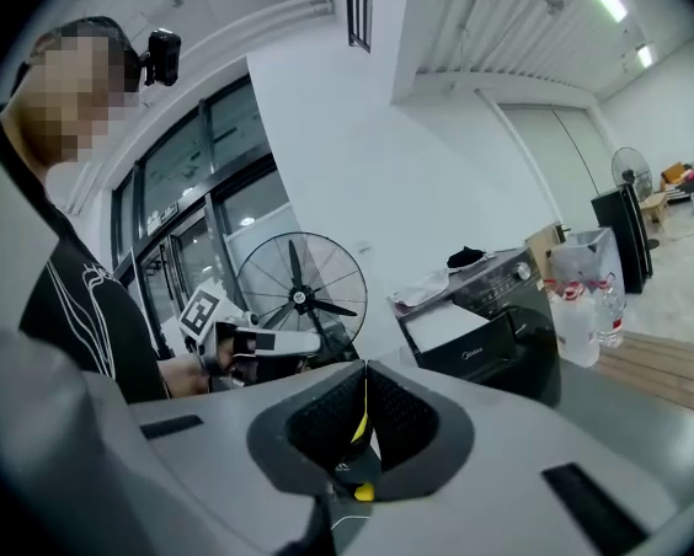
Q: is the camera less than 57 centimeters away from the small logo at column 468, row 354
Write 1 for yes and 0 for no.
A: 1
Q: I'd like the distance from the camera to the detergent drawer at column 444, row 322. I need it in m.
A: 0.470 meters
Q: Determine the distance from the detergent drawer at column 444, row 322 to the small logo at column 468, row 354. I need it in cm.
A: 15.1 centimeters
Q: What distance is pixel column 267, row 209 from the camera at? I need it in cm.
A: 183.0 centimeters
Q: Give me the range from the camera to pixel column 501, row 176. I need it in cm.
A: 121.5 centimeters
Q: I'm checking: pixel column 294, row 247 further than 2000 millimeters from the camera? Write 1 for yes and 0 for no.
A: 0
